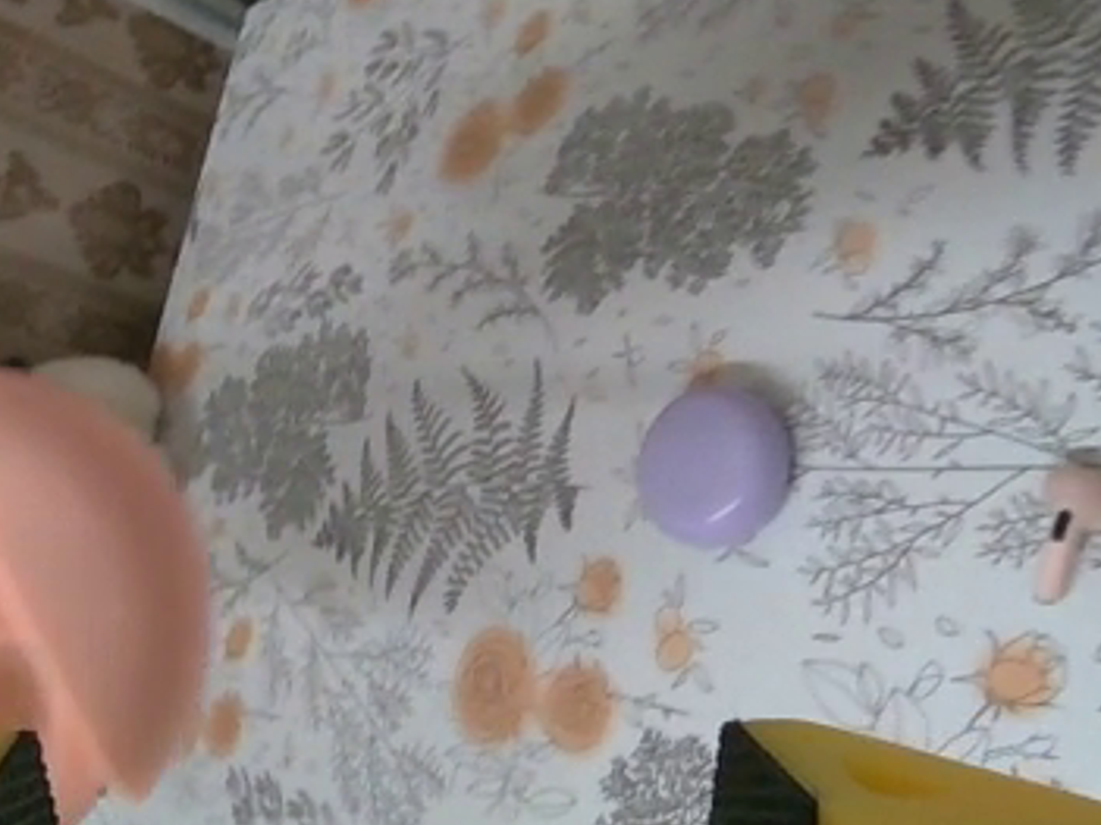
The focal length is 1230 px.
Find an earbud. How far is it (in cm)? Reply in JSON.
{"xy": [1083, 497], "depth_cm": 28.5}
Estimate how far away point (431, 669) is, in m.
0.459
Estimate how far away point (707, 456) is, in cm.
36.2
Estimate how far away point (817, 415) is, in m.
0.360
